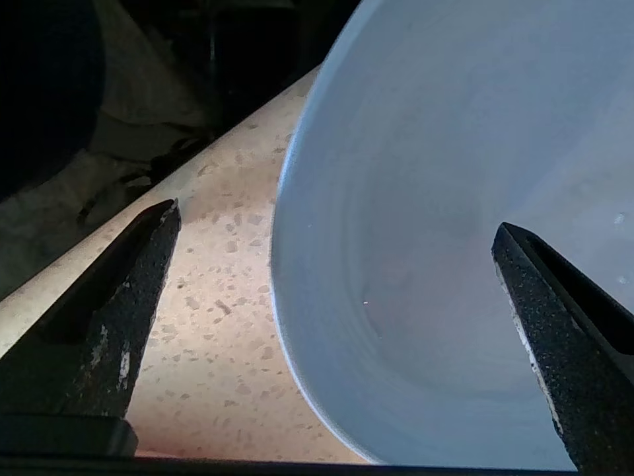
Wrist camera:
From the viewpoint of this photo, point 421,32 is 0.12 m away.
For point 563,82 versus point 370,34, closer to the camera is point 370,34.
The photo places point 386,287 at a depth of 0.15 m.
The 3D distance between point 370,34 and point 432,320 comes to 0.10 m.
From where the picture was taken, point 432,320 is about 0.16 m away.
distance from point 421,32 to point 563,82 is roughly 0.05 m
Seen from the camera, point 54,192 lies at a depth of 0.12 m.
